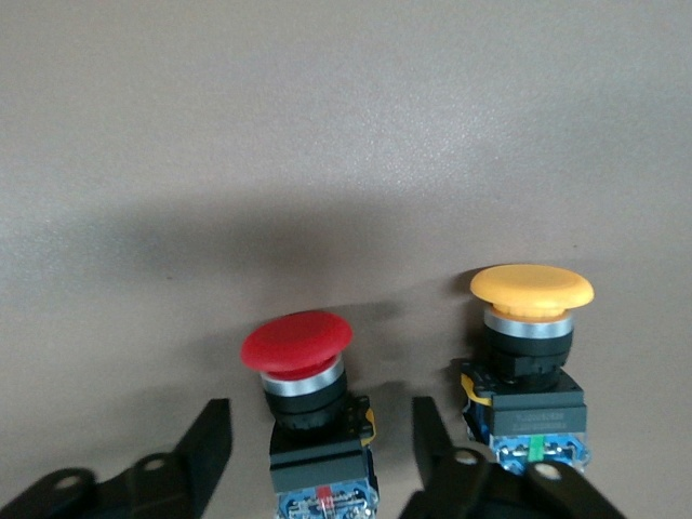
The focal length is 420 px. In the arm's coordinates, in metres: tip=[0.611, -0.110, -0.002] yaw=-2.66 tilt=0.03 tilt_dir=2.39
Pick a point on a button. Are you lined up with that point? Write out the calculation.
Button: pixel (308, 401)
Spot straight below the gripper: (320, 413)
Offset right in the image ≈ -0.003 m
Offset up in the image ≈ 0.016 m
Image right, in the arm's axes = (cos(yaw), sin(yaw)) = (cos(-2.66), sin(-2.66)) = (-0.886, -0.463)
Image up, in the arm's axes = (-sin(yaw), cos(yaw)) = (0.463, -0.886)
Move = offset right × image right + offset up × image up = -0.003 × (-0.886, -0.463) + 0.016 × (0.463, -0.886) = (0.010, -0.013) m
New position = tip + move = (0.611, -0.110) + (0.010, -0.013) = (0.621, -0.123) m
Distance to move = √(0.010² + (-0.013)²) = 0.016 m
Lined up (within 0.02 m)? 0.016 < 0.02, so yes
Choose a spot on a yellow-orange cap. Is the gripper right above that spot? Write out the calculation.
Yellow-orange cap: pixel (531, 288)
Spot straight below the gripper: (320, 413)
Offset right in the image ≈ 0.071 m
Offset up in the image ≈ 0.053 m
Image right, in the arm's axes = (cos(yaw), sin(yaw)) = (cos(-2.66), sin(-2.66)) = (-0.886, -0.463)
Image up, in the arm's axes = (-sin(yaw), cos(yaw)) = (0.463, -0.886)
Move = offset right × image right + offset up × image up = 0.071 × (-0.886, -0.463) + 0.053 × (0.463, -0.886) = (-0.038, -0.080) m
New position = tip + move = (0.611, -0.110) + (-0.038, -0.080) = (0.573, -0.190) m
Distance to move = √((-0.038)² + (-0.080)²) = 0.089 m
Lined up (within 0.02 m)? 0.089 ≥ 0.02, so no
